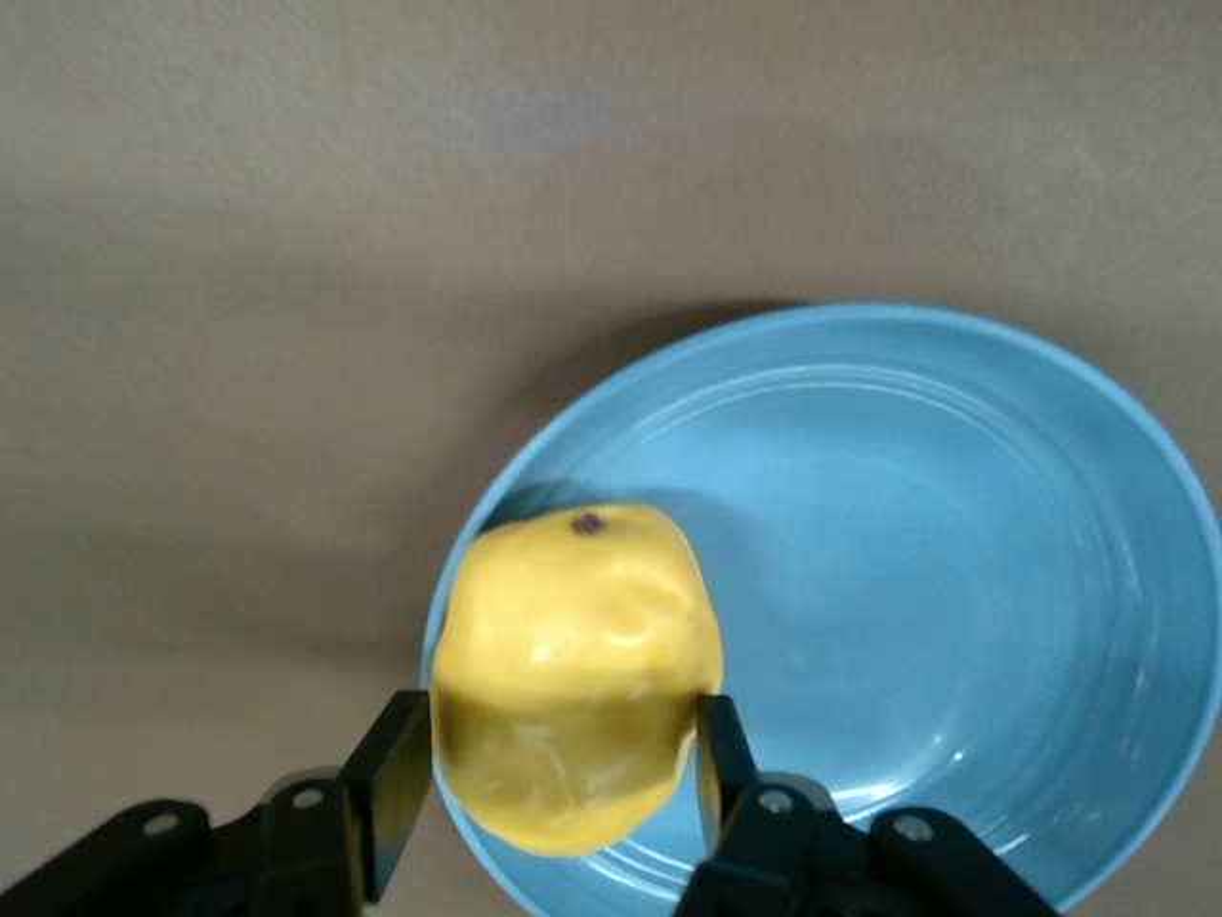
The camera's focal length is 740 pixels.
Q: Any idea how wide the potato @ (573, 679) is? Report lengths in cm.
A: 5.9
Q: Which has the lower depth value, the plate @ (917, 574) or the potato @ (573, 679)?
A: potato
